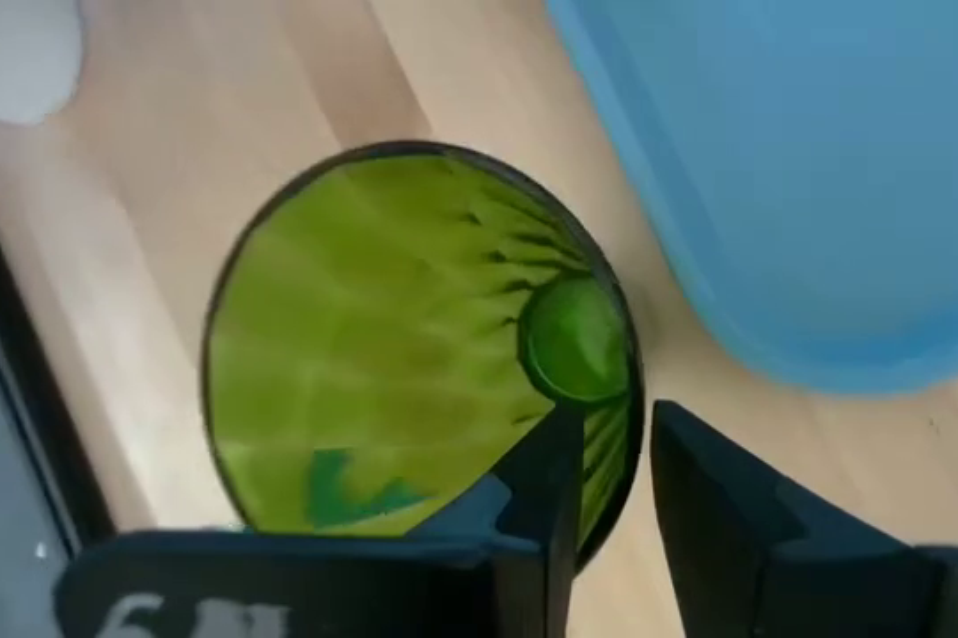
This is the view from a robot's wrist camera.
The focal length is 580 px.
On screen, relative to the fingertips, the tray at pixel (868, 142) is higher.
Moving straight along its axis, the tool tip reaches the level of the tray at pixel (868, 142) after 13.1 cm.
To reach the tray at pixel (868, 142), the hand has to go right.
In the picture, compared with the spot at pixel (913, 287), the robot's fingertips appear lower.
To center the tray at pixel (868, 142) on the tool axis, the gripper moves 10.7 cm to the right and 4.6 cm up.
